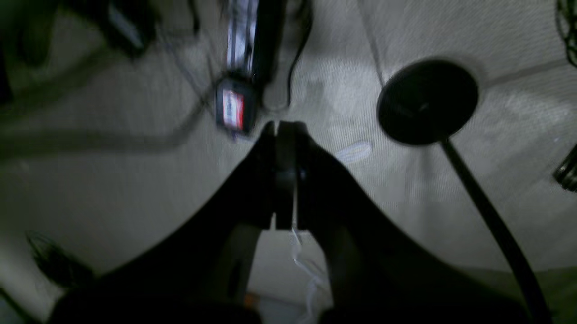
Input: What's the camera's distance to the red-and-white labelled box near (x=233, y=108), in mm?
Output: 595 mm
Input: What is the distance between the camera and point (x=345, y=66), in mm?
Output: 571 mm
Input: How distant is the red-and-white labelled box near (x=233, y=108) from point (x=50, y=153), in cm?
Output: 83.4 cm
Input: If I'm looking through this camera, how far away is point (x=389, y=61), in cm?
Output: 54.9 cm
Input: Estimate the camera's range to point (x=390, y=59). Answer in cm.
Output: 54.6 cm
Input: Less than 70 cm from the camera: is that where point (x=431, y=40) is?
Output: yes
